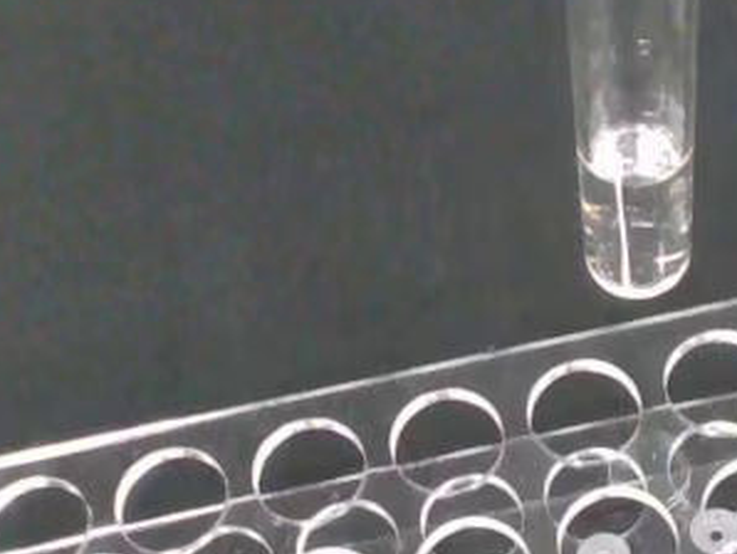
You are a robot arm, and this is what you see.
Point [485, 92] appears at a camera distance of 15.3 in.
Point [485, 92] and point [38, 322] sit about 5.0 in from each other.
The distance between the camera and point [337, 30] comes out to 16.1 in.
Along the camera's viewing axis, point [283, 419] is 10.6 in out.
The range from the camera to point [38, 322] is 14.8 in.
